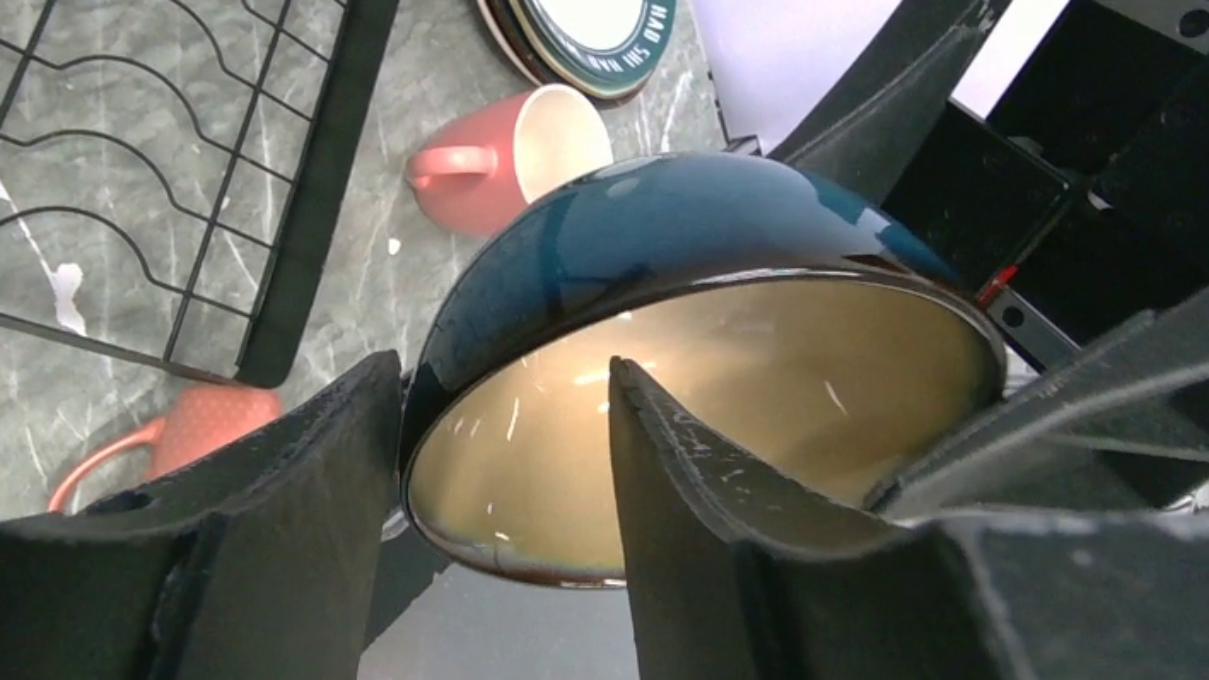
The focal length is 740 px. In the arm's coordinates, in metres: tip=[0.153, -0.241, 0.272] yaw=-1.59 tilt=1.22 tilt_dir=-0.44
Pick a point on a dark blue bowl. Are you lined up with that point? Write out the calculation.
Dark blue bowl: at (668, 236)
Spot straight below the gripper: (83, 375)
Gap right in the picture ≈ -0.009 m, ignoring height (the point only appears right of the landing spot because of the viewpoint)
Gap up in the picture ≈ 0.021 m
Picture right, in the arm's axes = (cos(yaw), sin(yaw)) = (cos(-1.59), sin(-1.59)) = (-0.019, -1.000)
Picture up, in the arm's axes = (-sin(yaw), cos(yaw)) = (1.000, -0.019)
Move = gap right * picture right + gap up * picture up = -0.009 * (-0.019, -1.000) + 0.021 * (1.000, -0.019) = (0.021, 0.009) m
Goal = tip + move = (0.153, -0.241) + (0.021, 0.009) = (0.174, -0.232) m
Length of the move = sqrt(0.021^2 + 0.009^2) = 0.023 m
Lined up (within 0.02 m)? 0.023 >= 0.02, so no
